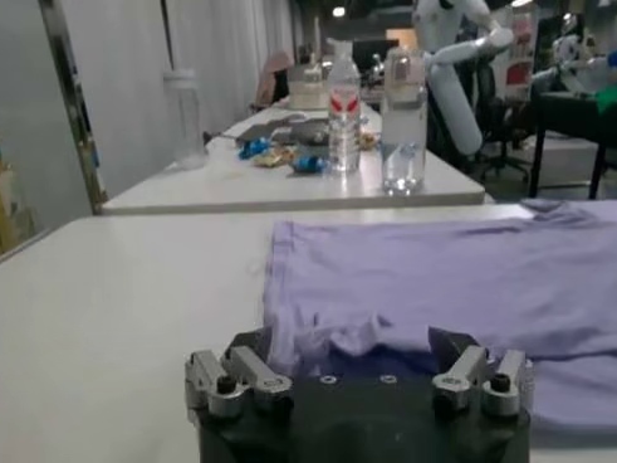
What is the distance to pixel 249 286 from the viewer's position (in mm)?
372

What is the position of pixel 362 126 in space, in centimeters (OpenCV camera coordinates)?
(18.5, -35.6, 140.9)

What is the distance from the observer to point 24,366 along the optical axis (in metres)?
0.284

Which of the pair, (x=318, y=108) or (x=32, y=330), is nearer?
(x=32, y=330)

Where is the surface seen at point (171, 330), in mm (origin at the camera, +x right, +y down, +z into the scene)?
(-103, 75, 315)

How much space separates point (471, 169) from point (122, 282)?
3.890 m

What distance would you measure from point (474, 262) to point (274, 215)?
0.264 m

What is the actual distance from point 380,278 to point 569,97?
2.704m

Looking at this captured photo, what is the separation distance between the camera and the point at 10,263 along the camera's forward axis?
44.6 centimetres

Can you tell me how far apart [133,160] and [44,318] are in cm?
214.9

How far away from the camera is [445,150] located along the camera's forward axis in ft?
7.705

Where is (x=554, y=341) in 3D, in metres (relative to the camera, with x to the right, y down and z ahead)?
(0.168, 0.075, 0.273)

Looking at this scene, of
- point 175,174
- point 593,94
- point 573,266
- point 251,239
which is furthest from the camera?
point 593,94

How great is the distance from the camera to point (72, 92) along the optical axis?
64.9 cm

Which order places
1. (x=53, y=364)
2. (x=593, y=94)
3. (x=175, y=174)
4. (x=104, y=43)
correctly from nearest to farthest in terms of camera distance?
(x=53, y=364) → (x=175, y=174) → (x=104, y=43) → (x=593, y=94)

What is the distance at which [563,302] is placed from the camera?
31.3cm

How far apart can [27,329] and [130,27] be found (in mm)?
2432

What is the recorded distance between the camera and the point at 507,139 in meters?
3.568

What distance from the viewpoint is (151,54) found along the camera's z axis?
8.397 feet

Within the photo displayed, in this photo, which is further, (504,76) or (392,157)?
(504,76)

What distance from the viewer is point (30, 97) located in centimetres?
76.6

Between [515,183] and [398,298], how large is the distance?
361.9 centimetres

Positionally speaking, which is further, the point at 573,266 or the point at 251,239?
the point at 251,239
